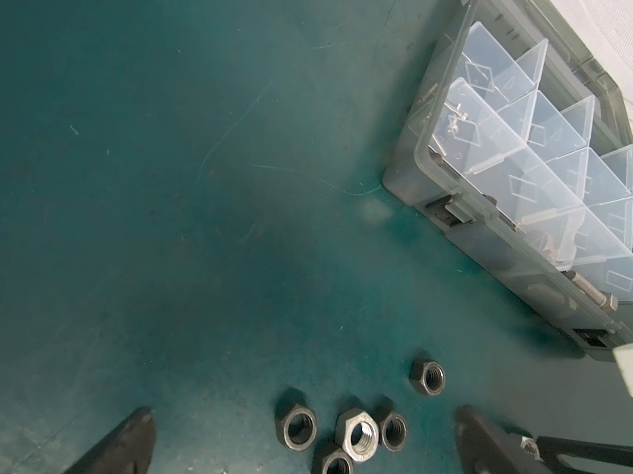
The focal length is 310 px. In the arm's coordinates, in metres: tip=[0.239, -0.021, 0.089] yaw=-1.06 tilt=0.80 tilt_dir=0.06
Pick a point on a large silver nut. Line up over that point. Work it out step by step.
Large silver nut: at (355, 425)
Spot straight below the gripper: (238, 389)
Gap right in the picture ≈ 0.072 m
Gap up in the picture ≈ -0.024 m
Picture right, in the arm's axes = (cos(yaw), sin(yaw)) = (cos(-1.06), sin(-1.06)) = (0.489, -0.872)
Picture up, in the arm's axes = (-sin(yaw), cos(yaw)) = (0.872, 0.489)
Move = gap right · picture right + gap up · picture up = 0.072 · (0.489, -0.872) + (-0.024) · (0.872, 0.489) = (0.014, -0.075) m
New position = tip + move = (0.239, -0.021) + (0.014, -0.075) = (0.253, -0.096) m
Distance to move = √(0.014² + (-0.075)²) = 0.076 m
Already lined up (within 0.02 m)? 0.076 ≥ 0.02, so no
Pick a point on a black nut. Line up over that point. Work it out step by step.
Black nut: at (334, 465)
Spot straight below the gripper: (238, 389)
Gap right in the picture ≈ 0.057 m
Gap up in the picture ≈ -0.042 m
Picture right, in the arm's axes = (cos(yaw), sin(yaw)) = (cos(-1.06), sin(-1.06)) = (0.489, -0.872)
Picture up, in the arm's axes = (-sin(yaw), cos(yaw)) = (0.872, 0.489)
Move = gap right · picture right + gap up · picture up = 0.057 · (0.489, -0.872) + (-0.042) · (0.872, 0.489) = (-0.009, -0.070) m
New position = tip + move = (0.239, -0.021) + (-0.009, -0.070) = (0.230, -0.091) m
Distance to move = √((-0.009)² + (-0.070)²) = 0.071 m
Already lined up (within 0.02 m)? 0.071 ≥ 0.02, so no
